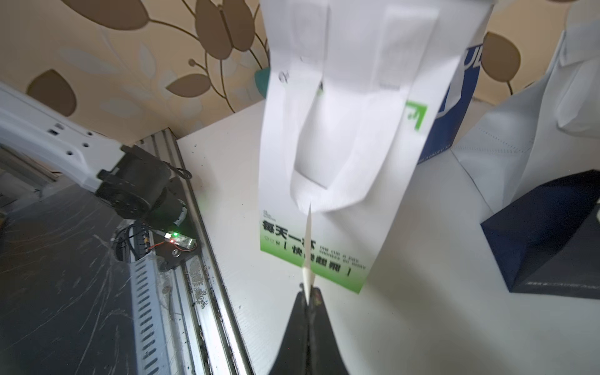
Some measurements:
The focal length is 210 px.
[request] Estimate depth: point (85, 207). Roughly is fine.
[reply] It's roughly 0.47 metres from the lens.
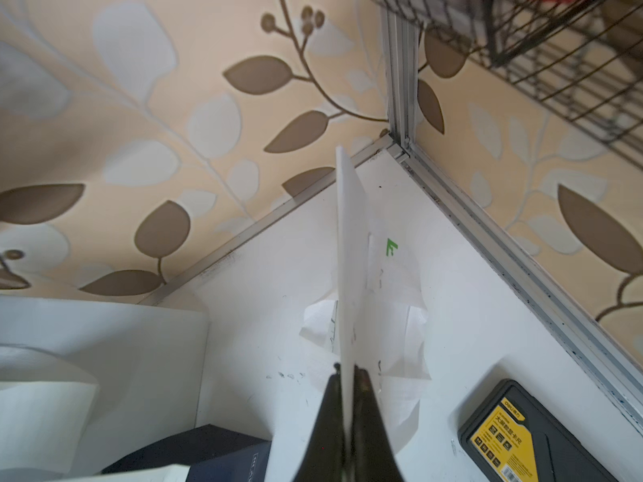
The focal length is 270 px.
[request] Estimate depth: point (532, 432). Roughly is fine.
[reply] It's roughly 0.27 metres from the lens.
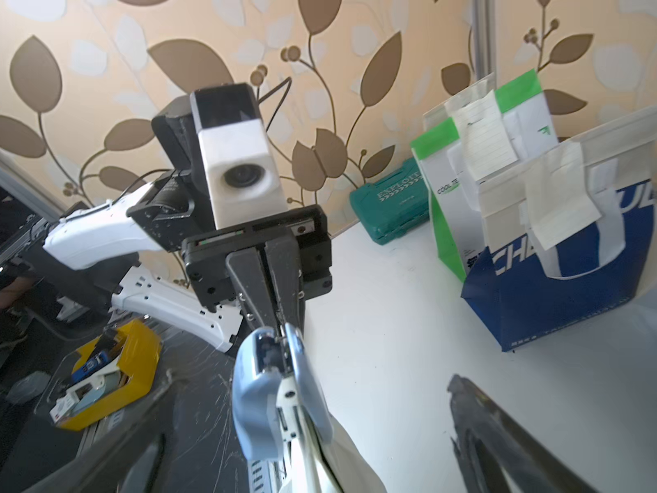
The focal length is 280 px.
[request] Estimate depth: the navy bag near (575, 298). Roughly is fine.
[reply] It's roughly 0.40 metres from the lens.
